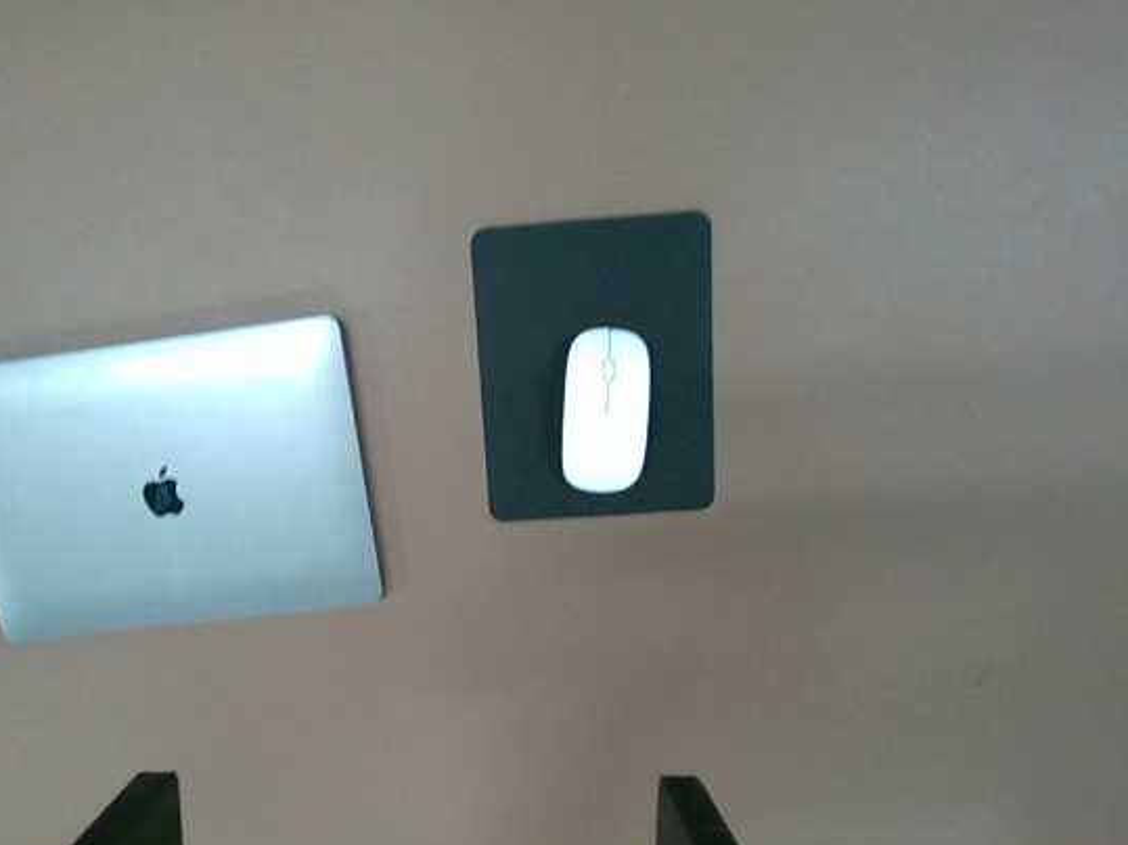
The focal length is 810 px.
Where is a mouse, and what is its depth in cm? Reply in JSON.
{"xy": [603, 438], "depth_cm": 56.2}
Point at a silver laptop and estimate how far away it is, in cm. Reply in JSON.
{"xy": [162, 482], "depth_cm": 59.9}
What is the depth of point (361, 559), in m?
0.607
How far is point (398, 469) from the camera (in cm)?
59.9
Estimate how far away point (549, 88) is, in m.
0.538
